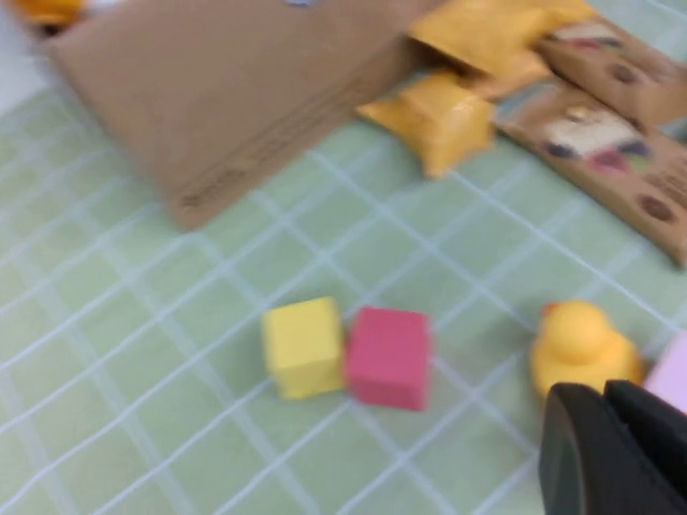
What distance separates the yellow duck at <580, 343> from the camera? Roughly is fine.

approx. 30 centimeters

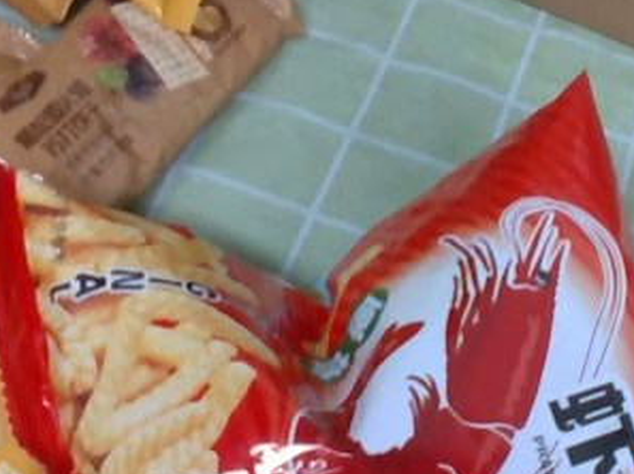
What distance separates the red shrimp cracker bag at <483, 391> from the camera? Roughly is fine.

approx. 31 centimeters

